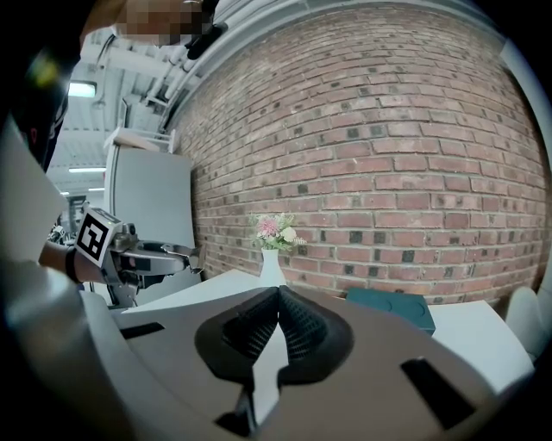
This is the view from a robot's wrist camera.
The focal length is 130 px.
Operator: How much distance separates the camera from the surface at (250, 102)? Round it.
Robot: About 58 centimeters from the camera.
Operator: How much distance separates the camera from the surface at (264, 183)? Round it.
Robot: About 58 centimeters from the camera.
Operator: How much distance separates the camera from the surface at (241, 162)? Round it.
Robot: About 65 centimeters from the camera.
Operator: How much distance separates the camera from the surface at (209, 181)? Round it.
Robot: About 83 centimeters from the camera.
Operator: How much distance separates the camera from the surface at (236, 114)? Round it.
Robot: About 65 centimeters from the camera.
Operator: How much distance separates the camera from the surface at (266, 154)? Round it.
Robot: About 56 centimeters from the camera.
